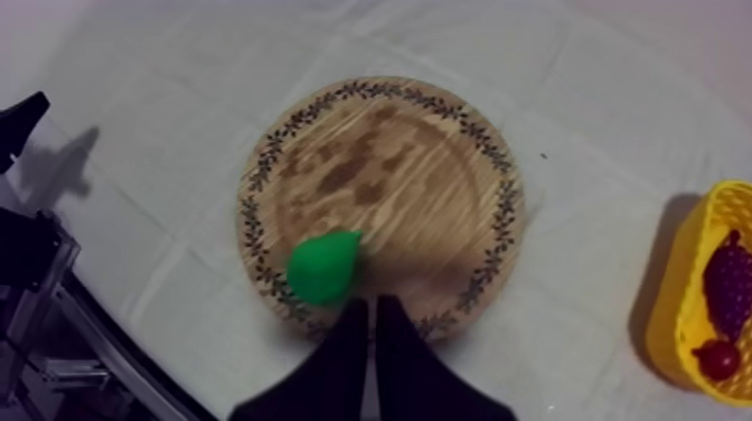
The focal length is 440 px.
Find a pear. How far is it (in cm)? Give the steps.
Position in the image: (325, 265)
Endpoints: (313, 303), (327, 234)
Apparent size = √((327 - 313)² + (303 - 234)²) = 70 px
Actual size ≈ 6.5 cm
Depth = focal length · actual size / apparent size = 440 · 6.5 / 70 = 40.9 cm
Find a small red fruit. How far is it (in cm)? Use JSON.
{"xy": [716, 359], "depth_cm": 36.2}
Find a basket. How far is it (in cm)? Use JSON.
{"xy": [671, 302], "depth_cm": 34.4}
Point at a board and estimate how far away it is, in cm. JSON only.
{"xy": [392, 168], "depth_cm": 46.4}
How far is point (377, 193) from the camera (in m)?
0.457
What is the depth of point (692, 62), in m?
0.497
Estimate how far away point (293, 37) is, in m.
0.524
